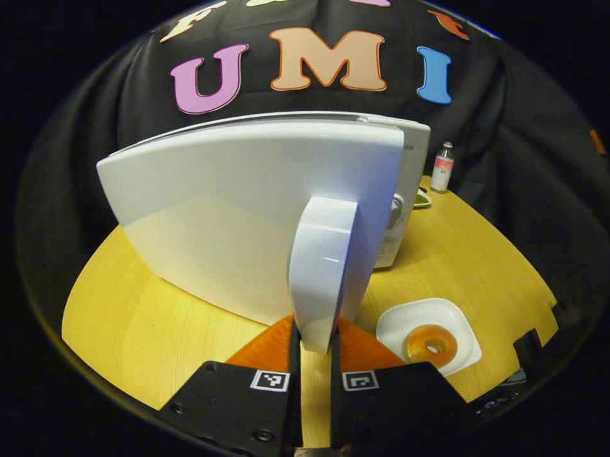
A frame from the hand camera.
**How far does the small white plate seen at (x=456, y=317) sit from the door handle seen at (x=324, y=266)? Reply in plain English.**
Between the door handle seen at (x=324, y=266) and the small white plate seen at (x=456, y=317), the distance is 26.7 centimeters.

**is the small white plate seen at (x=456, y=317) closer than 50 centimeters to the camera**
Yes.

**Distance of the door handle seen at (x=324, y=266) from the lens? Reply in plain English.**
The distance between the lens and the door handle seen at (x=324, y=266) is 6.5 centimeters.

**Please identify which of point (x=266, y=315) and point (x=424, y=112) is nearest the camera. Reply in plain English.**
Of the two, point (x=266, y=315) and point (x=424, y=112), the one nearest the camera is point (x=266, y=315).

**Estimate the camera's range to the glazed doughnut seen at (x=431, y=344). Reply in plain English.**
In camera coordinates, the glazed doughnut seen at (x=431, y=344) has a depth of 16.1 centimeters.

